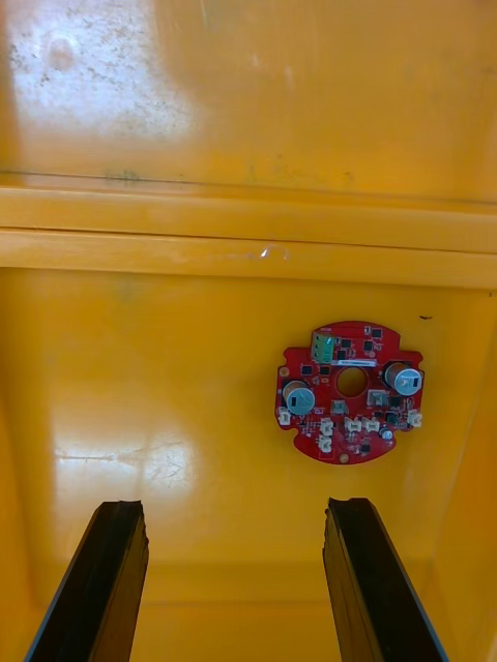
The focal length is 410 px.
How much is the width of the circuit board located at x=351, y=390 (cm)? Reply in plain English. Width-wise, the circuit board located at x=351, y=390 comes in at 9.0 centimetres.
